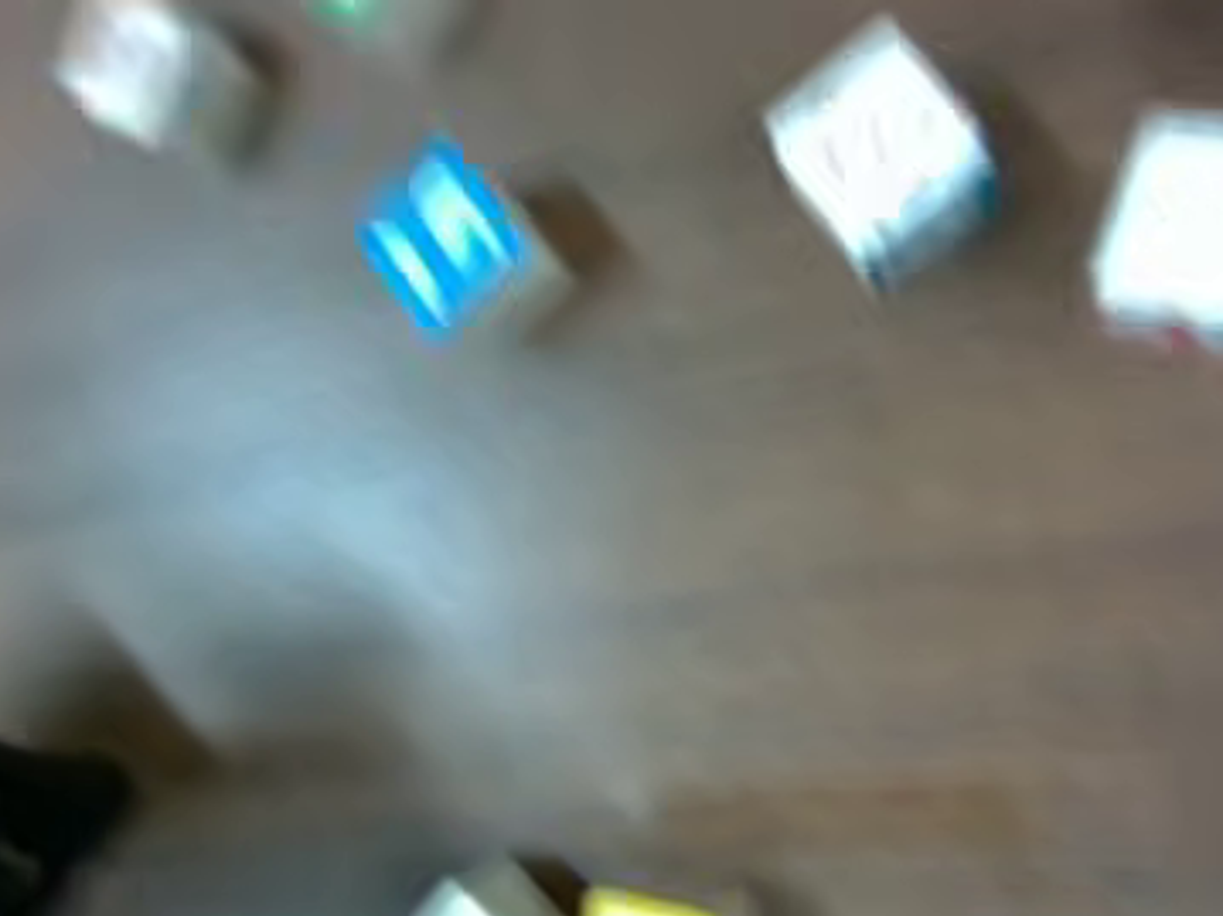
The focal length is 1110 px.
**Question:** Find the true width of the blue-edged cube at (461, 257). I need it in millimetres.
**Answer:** 35

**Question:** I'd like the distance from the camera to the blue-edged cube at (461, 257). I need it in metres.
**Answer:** 0.248

